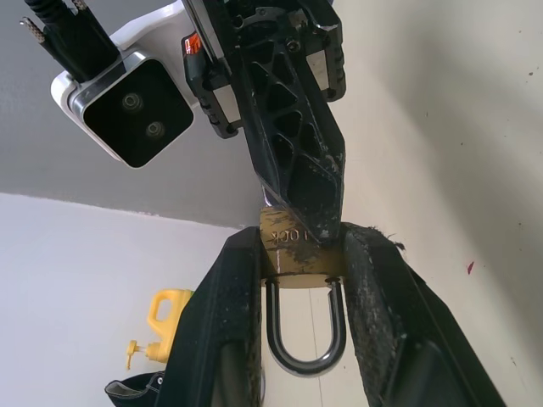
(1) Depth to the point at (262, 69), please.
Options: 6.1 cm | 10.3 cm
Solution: 10.3 cm
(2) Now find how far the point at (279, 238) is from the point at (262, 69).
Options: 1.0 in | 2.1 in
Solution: 2.1 in
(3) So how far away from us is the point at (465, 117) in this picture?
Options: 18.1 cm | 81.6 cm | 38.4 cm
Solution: 18.1 cm
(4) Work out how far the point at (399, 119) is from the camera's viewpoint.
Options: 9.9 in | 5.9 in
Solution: 9.9 in
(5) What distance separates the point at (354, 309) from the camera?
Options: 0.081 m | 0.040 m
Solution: 0.081 m
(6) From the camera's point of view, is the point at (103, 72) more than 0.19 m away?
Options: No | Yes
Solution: No
